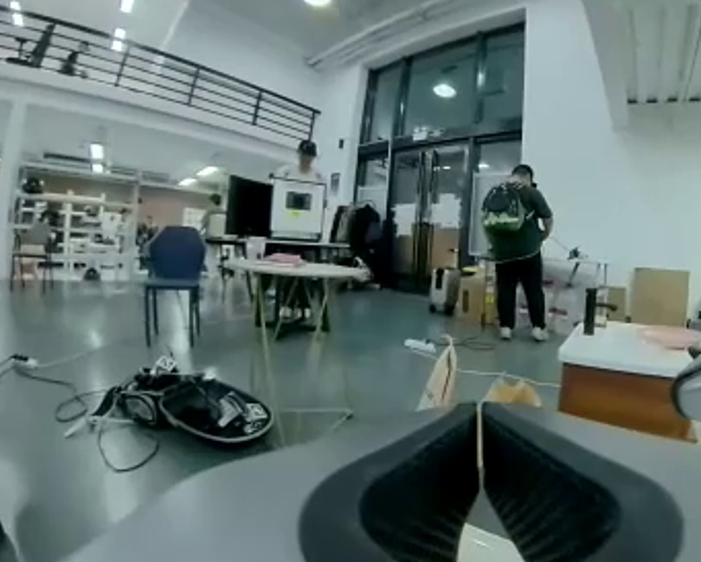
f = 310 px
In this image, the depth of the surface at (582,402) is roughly 0.7 metres.
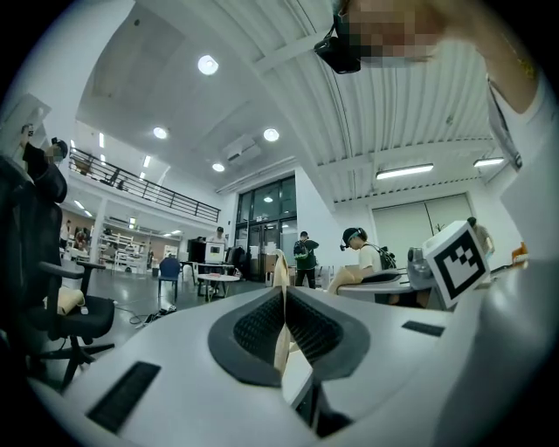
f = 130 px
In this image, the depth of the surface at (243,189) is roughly 6.3 metres.
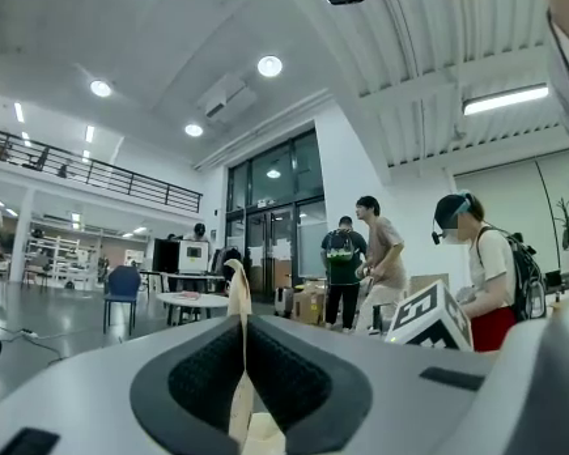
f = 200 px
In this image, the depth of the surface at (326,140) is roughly 4.2 metres.
